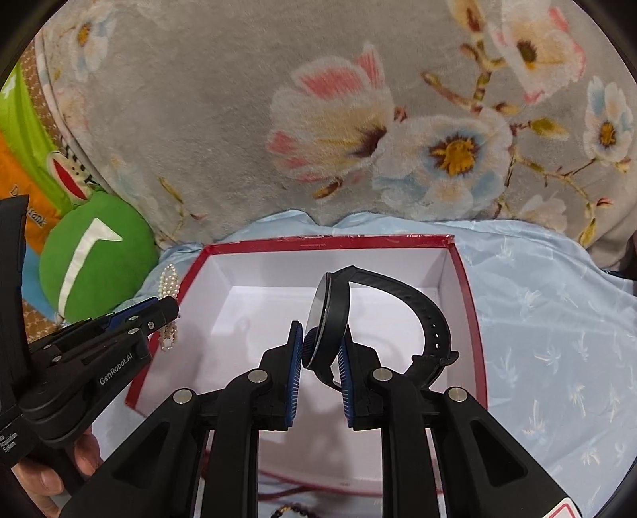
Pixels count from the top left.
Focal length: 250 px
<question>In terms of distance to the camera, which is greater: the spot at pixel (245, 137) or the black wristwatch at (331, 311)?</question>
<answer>For the spot at pixel (245, 137) versus the black wristwatch at (331, 311), the deeper object is the spot at pixel (245, 137).</answer>
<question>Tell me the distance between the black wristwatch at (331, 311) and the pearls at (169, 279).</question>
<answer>The black wristwatch at (331, 311) and the pearls at (169, 279) are 14.6cm apart.</answer>
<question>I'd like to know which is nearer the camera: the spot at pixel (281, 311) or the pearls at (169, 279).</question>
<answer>Comparing how far the spot at pixel (281, 311) and the pearls at (169, 279) are from the camera, the nearer is the pearls at (169, 279).</answer>
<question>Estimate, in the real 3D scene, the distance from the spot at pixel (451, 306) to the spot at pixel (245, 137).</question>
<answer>The direct distance between the spot at pixel (451, 306) and the spot at pixel (245, 137) works out to 33.8cm.</answer>
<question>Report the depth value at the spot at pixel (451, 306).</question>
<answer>The camera is separated from the spot at pixel (451, 306) by 24.3cm.</answer>
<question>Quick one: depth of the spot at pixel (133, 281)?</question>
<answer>Relative to the camera, the spot at pixel (133, 281) sits at a depth of 45.9cm.</answer>
